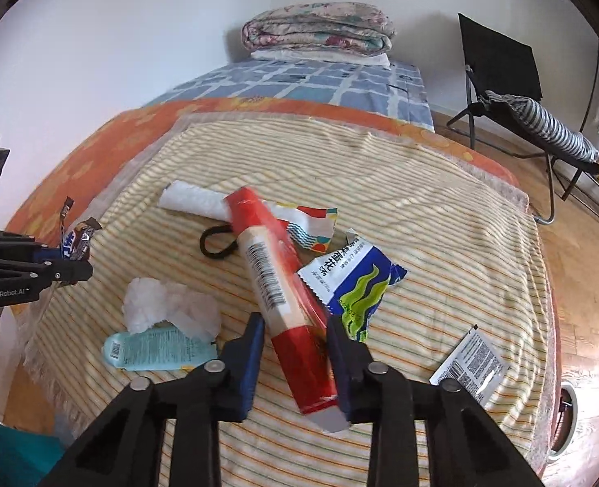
How far is the red box @ (278, 280) from me, looking through this camera?
A: 5.2 inches
B: 9.2 inches
A: 5.2 inches

Find the real distance, not the image one, between the red box @ (278, 280) and the surface at (216, 88).
A: 12.7 inches
B: 32.8 inches
C: 52.6 inches
D: 20.4 inches
B: 32.8 inches

Which has more distance from the camera: the surface at (139, 255) or the surface at (162, 318)?
A: the surface at (162, 318)
B: the surface at (139, 255)
B: the surface at (139, 255)

What's farther from the viewpoint: the surface at (250, 297) or the surface at (202, 220)?
A: the surface at (250, 297)
B: the surface at (202, 220)
B: the surface at (202, 220)

Distance of the surface at (346, 444) from the lens?
A: 13.7 inches
B: 5.0 inches
C: 8.3 inches
B: 5.0 inches

When you look at this photo, can you tell me which of the two, the surface at (216, 88) or the surface at (175, 138), is positioned farther away from the camera that took it?
A: the surface at (216, 88)
B: the surface at (175, 138)
A: the surface at (216, 88)

Please compute the straight-line distance between the surface at (162, 318) and the surface at (202, 220).
A: 2.5 inches
B: 4.7 inches
C: 0.7 inches
D: 1.4 inches
B: 4.7 inches

